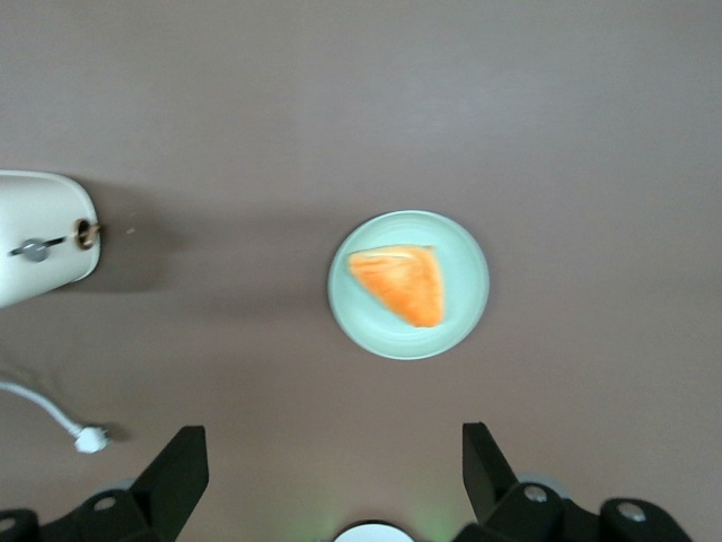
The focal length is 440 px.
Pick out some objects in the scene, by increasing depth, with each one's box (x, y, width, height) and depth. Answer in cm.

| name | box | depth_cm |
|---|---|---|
| white round object | [0, 171, 100, 136] | 45.9 |
| orange bread slice | [347, 245, 96, 82] | 52.9 |
| light green plate | [328, 210, 162, 150] | 56.0 |

